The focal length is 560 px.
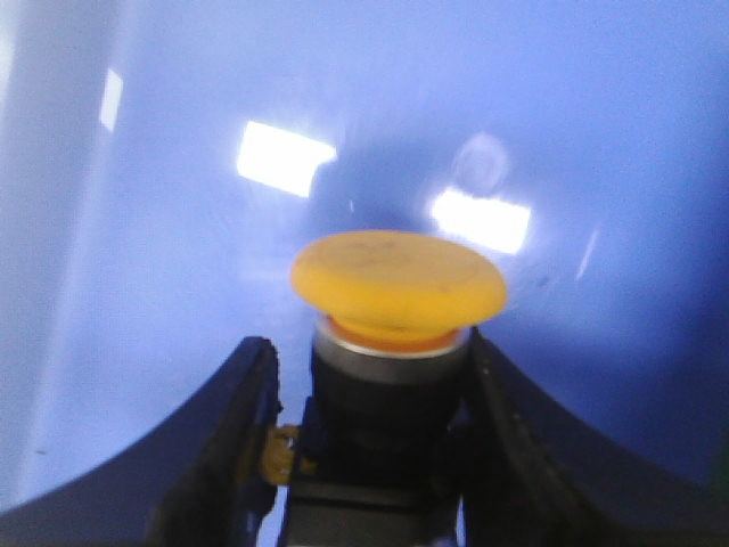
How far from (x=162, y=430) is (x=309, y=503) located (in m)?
0.030

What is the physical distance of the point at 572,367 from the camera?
0.550 feet

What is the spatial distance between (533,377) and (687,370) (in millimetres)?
44

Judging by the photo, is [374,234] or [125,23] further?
[125,23]

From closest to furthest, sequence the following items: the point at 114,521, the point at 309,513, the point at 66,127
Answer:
the point at 114,521 < the point at 309,513 < the point at 66,127

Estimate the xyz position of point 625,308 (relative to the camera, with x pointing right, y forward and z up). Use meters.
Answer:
(0.076, 0.164, -0.018)

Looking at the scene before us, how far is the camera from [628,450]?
0.079 meters

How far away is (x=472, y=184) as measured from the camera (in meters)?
0.162

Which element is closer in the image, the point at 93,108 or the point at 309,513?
the point at 309,513

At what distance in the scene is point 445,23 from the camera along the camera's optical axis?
0.511 feet

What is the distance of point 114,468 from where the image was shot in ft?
0.241

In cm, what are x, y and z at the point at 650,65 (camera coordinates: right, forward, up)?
(7.8, 15.4, 5.0)

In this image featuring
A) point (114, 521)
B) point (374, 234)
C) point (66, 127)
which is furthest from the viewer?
point (66, 127)

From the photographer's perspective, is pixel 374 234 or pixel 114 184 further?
pixel 114 184

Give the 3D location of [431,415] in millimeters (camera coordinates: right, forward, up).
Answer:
(12, 102, -30)

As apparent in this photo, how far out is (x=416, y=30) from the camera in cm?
15.7

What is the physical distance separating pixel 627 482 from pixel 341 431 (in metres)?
0.050

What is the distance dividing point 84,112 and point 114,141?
11mm

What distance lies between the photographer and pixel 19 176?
0.144m

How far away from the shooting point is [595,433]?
8.3 cm

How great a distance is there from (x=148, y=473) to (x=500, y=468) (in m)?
0.052

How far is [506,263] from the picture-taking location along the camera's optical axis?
0.165 meters
